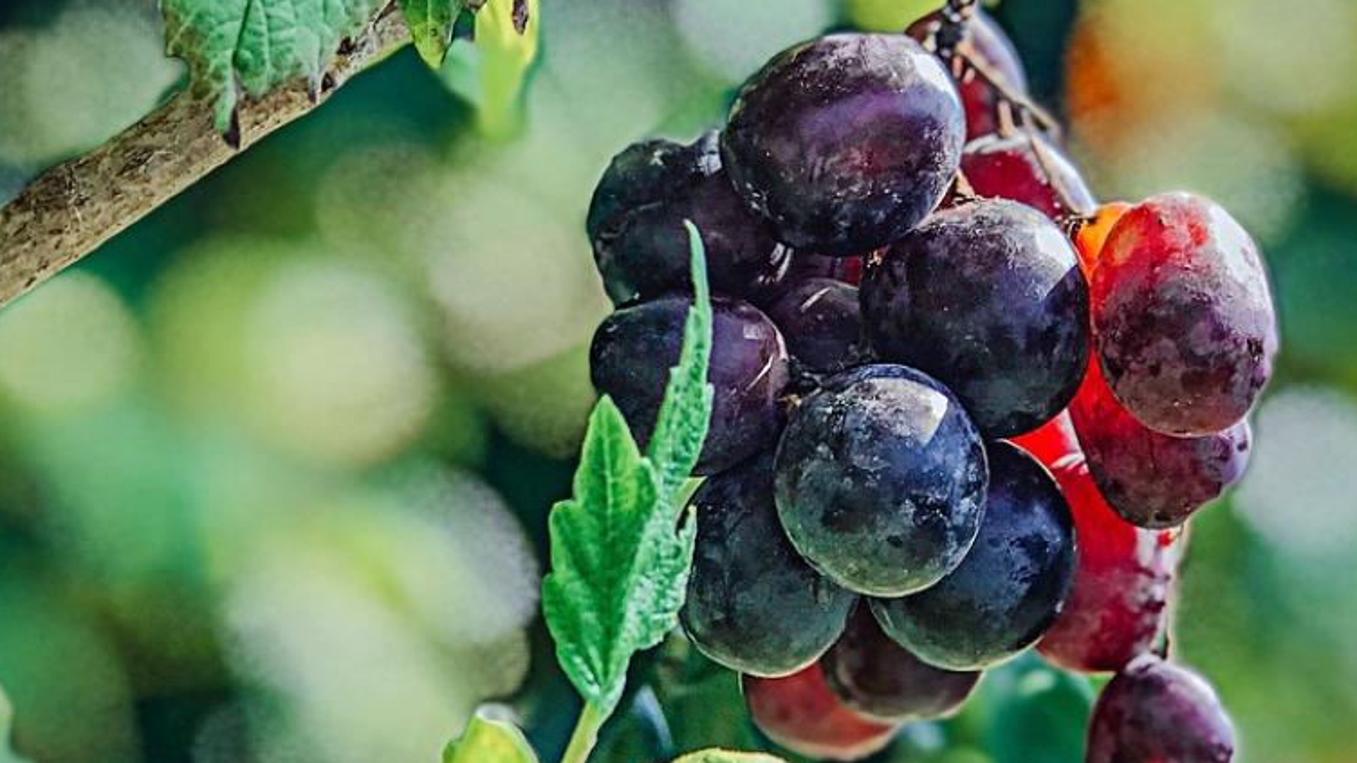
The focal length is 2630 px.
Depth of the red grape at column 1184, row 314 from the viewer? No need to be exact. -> roughly 231 mm
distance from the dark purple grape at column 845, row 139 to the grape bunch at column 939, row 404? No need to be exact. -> roughly 25 mm
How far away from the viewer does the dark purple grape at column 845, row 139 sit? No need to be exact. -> roughly 229 mm
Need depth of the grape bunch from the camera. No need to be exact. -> roughly 227 mm
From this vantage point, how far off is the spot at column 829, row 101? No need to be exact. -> roughly 230 mm
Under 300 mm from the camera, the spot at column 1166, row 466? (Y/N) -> Y
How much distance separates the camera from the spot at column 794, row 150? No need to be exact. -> roughly 231 mm
